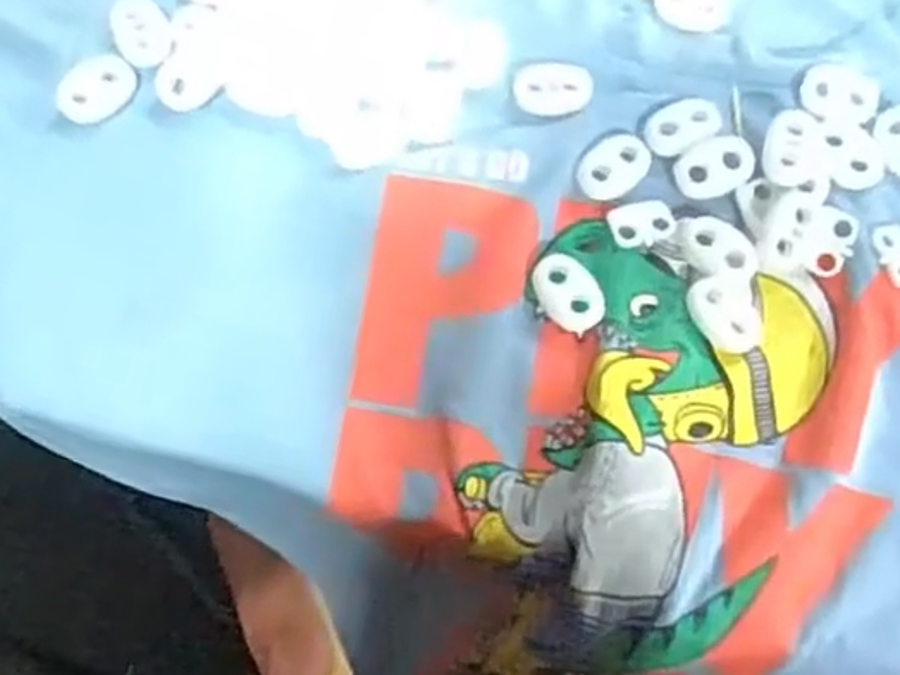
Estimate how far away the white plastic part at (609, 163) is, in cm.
28.6
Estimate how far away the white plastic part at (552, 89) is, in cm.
29.3
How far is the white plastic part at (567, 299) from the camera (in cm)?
27.3
